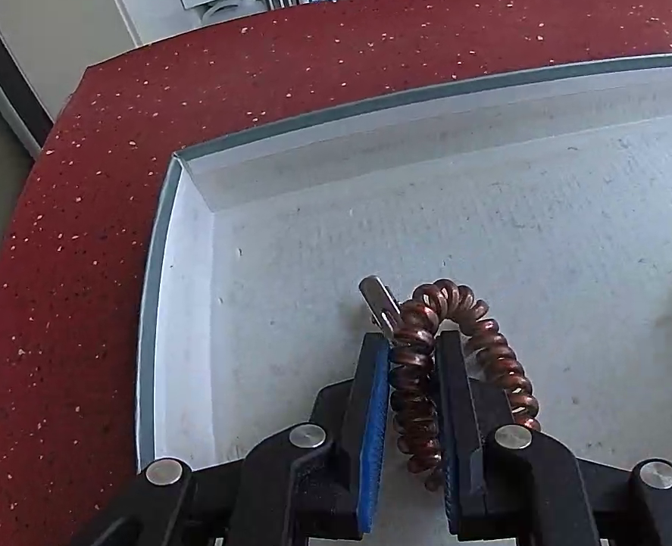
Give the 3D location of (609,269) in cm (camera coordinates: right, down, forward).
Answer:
(9.1, 0.1, 13.7)

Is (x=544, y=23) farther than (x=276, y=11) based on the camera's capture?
No

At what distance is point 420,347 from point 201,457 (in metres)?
0.076

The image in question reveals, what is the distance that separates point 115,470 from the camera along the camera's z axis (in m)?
0.148

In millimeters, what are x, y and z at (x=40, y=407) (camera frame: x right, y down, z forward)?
(-130, 60, 168)

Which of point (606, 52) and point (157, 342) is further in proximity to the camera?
point (606, 52)

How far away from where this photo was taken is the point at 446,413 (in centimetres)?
8.5

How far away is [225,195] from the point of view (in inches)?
7.16

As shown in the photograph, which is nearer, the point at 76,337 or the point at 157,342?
the point at 157,342

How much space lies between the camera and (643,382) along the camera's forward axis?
11.7 centimetres

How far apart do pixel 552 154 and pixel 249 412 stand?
0.485ft

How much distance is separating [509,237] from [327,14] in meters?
0.203

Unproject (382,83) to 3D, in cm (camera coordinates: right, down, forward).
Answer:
(2.1, -9.4, 21.9)

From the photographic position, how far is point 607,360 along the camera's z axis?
0.404 feet

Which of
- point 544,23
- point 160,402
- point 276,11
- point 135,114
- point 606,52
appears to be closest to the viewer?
point 160,402

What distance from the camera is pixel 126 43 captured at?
67.7 cm

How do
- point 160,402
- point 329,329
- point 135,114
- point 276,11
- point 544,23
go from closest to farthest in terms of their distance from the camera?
point 160,402, point 329,329, point 544,23, point 135,114, point 276,11

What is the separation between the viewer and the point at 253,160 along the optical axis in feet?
0.563

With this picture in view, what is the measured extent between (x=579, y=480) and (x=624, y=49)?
0.793 feet

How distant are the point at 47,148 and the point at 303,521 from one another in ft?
0.967

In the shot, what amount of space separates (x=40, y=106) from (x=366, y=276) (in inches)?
35.61

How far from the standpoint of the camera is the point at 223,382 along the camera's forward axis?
5.98 inches

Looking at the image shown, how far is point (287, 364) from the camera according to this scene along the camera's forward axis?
0.150m
